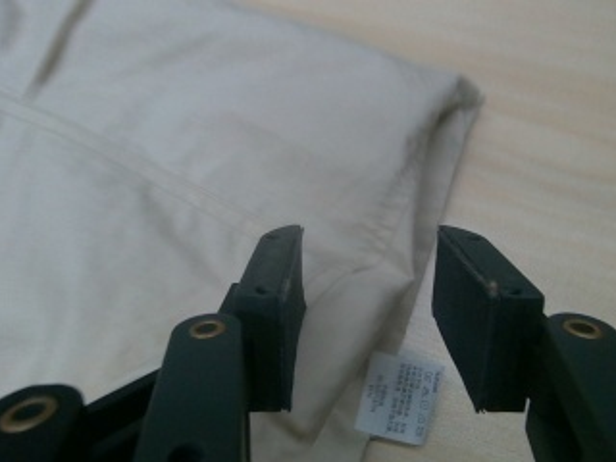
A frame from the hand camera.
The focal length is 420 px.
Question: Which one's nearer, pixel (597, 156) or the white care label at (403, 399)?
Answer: The white care label at (403, 399) is the nearer one.

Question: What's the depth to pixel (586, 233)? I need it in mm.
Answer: 158 mm from the camera.

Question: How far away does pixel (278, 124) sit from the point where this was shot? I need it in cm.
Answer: Around 19.1 cm.

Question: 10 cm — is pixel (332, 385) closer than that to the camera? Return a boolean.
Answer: False

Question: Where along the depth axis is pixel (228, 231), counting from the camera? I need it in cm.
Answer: It's roughly 17.0 cm from the lens.

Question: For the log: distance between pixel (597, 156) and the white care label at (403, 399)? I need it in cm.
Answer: Roughly 13.2 cm in a straight line.

